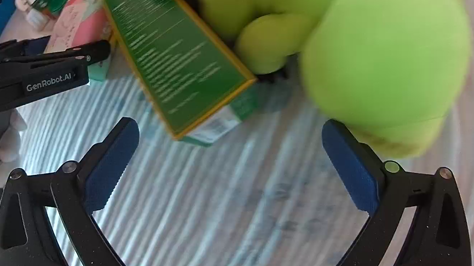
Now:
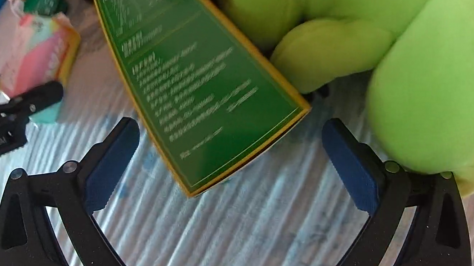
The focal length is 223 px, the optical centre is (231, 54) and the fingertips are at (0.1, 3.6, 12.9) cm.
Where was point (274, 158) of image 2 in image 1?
[245, 126]
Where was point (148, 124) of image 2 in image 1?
[150, 93]
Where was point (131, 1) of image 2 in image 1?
[135, 10]
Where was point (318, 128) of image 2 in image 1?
[280, 103]
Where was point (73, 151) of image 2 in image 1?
[87, 135]
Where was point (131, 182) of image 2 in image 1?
[136, 151]
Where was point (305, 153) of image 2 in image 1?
[270, 122]
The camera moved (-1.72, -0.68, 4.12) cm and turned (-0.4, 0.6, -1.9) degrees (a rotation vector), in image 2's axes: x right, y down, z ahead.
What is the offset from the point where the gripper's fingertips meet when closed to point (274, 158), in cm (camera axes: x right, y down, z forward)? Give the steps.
In image 1: (245, 126)
Lens distortion: too large to triangulate
Estimated depth ≈ 11.1 cm
Right of the camera ≈ 2.4 cm
Down from the camera ≈ 5.7 cm
Offset = (right, down, depth) - fingertips = (2.4, 5.7, 11.1) - (0.1, 3.6, 12.9) = (2.3, 2.1, -1.8) cm
Between the fingers? maybe
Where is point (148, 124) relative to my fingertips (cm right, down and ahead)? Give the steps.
In image 1: (150, 93)
Lens distortion: too large to triangulate
Estimated depth ≈ 8.1 cm
Right of the camera ≈ -3.3 cm
Down from the camera ≈ 2.8 cm
Offset = (right, down, depth) - fingertips = (-3.3, 2.8, 8.1) - (0.1, 3.6, 12.9) = (-3.4, -0.8, -4.8) cm
Between the fingers? no
